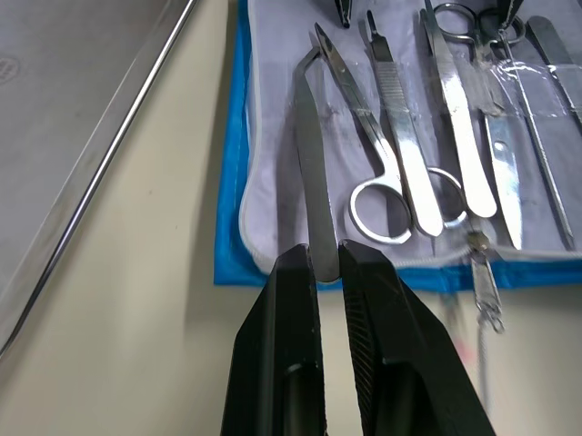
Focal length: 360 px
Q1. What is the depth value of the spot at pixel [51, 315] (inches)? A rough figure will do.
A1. 5 inches.

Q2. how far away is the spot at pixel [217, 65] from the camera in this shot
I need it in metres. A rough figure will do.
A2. 0.17 metres.

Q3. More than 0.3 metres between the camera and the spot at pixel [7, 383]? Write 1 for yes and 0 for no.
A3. 0

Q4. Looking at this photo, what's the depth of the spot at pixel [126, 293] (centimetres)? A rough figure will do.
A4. 13 centimetres.

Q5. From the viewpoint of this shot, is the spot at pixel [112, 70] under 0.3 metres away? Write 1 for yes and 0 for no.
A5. 1

